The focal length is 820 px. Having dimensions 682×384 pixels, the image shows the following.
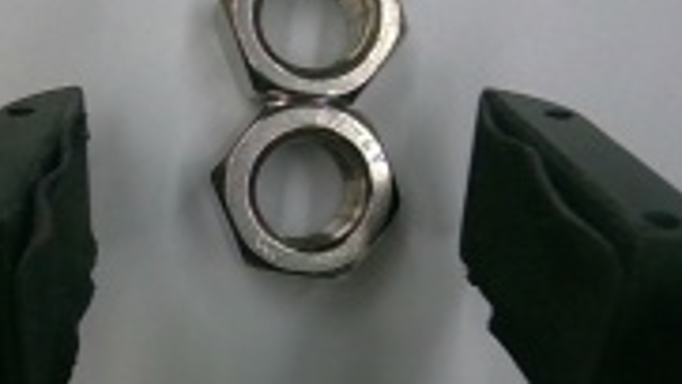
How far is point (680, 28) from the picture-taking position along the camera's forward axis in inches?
4.96

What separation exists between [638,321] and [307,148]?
0.177ft

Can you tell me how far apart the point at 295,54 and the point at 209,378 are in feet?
0.15

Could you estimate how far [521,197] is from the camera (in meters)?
0.09

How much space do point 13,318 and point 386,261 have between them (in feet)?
0.20

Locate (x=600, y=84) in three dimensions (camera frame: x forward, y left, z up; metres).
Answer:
(0.124, -0.037, 0.016)

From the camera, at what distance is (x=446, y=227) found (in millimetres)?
120

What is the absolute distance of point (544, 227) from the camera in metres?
0.08

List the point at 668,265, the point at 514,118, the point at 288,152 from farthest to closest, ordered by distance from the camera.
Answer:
the point at 288,152
the point at 514,118
the point at 668,265

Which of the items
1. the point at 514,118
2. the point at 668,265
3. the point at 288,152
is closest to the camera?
the point at 668,265

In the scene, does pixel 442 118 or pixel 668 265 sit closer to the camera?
pixel 668 265

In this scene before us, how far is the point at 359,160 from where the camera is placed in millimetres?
106

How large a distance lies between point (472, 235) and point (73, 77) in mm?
56

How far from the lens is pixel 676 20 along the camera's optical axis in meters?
0.13

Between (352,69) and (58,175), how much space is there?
0.04 metres

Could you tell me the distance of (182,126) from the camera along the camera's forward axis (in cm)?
11.1

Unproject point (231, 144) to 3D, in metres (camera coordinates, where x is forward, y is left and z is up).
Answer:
(0.112, 0.015, 0.007)

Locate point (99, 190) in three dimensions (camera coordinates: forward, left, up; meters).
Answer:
(0.109, 0.033, 0.000)

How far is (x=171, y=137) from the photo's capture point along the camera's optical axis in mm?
111

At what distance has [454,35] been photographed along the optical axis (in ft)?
0.39

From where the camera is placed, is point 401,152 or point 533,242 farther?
point 401,152

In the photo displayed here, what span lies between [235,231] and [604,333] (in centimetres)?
4.7

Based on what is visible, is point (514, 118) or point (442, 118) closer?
point (514, 118)
